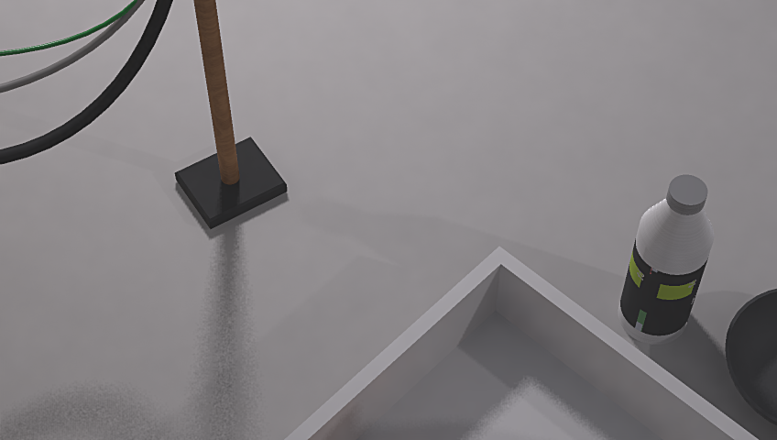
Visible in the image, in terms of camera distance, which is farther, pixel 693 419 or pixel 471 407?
pixel 471 407

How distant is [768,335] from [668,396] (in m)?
0.152

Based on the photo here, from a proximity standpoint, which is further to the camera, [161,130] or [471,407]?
[161,130]

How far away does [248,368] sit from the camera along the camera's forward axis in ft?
3.930

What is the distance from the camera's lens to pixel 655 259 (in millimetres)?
1120

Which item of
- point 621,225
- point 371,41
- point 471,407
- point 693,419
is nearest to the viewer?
point 693,419

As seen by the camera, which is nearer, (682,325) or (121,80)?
(121,80)

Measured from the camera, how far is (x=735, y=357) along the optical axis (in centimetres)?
118.0

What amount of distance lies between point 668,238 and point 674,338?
0.143 m

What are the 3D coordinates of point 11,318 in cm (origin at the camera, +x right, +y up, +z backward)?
(-33.2, -8.7, -122.8)

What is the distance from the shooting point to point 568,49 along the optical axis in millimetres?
1420

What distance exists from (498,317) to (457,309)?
0.080 metres

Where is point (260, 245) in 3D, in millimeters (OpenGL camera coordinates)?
(-117, -23, -1275)

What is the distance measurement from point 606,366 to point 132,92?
55.2cm

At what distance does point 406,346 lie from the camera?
1124 mm

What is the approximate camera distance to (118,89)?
1.127 meters

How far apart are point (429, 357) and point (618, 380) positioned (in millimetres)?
158

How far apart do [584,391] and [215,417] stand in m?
0.311

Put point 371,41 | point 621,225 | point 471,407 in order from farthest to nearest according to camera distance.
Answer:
point 371,41
point 621,225
point 471,407

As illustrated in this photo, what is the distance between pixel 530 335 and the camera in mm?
1210

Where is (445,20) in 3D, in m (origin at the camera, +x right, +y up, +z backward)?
(0.059, 0.206, -1.444)

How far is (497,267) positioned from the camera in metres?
1.171

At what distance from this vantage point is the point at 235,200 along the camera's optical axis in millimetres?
1286
